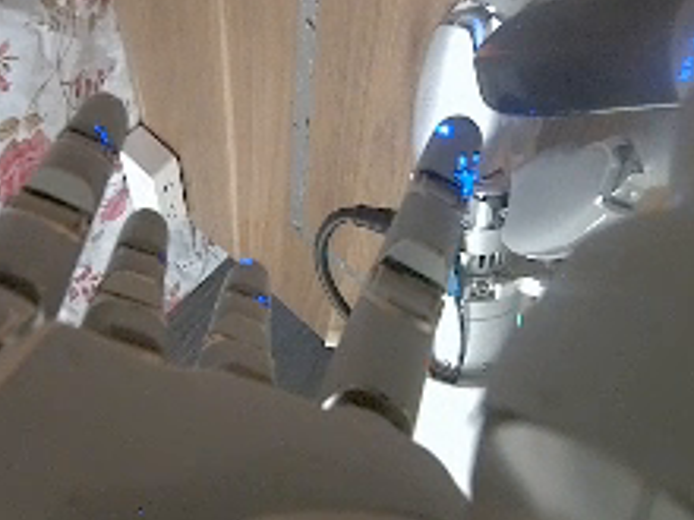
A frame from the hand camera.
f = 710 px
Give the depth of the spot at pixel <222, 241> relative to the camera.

0.962 m.

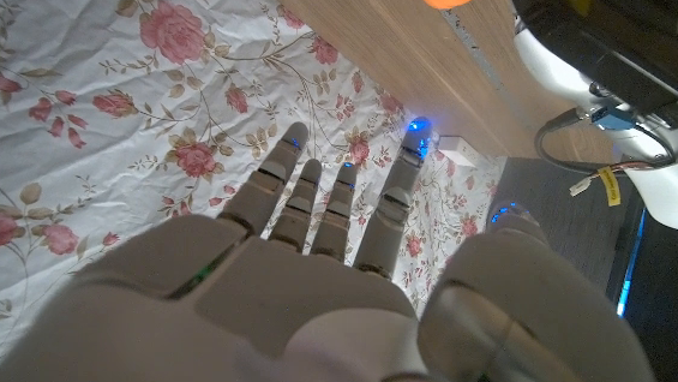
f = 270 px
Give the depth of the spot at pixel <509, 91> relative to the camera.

0.504 m.

